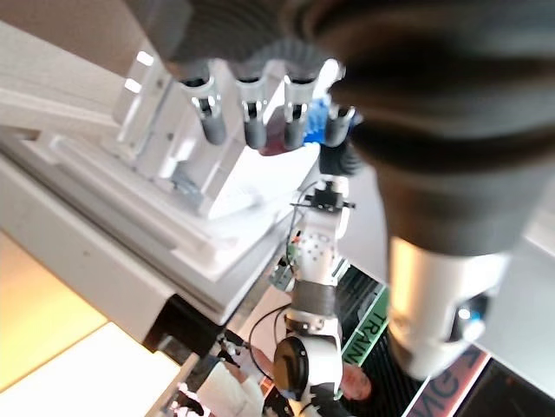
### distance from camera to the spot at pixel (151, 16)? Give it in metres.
Approximately 0.068 metres.

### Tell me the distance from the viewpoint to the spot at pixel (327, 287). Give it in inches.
Maybe 13.8 inches.

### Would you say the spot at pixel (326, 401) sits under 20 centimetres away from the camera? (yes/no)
no

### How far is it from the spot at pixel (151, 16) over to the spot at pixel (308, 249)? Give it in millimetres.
Just about 303 millimetres.

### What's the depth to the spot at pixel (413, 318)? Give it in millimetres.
Approximately 92 millimetres.

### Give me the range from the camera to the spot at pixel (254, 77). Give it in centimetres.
13.7 centimetres or so.

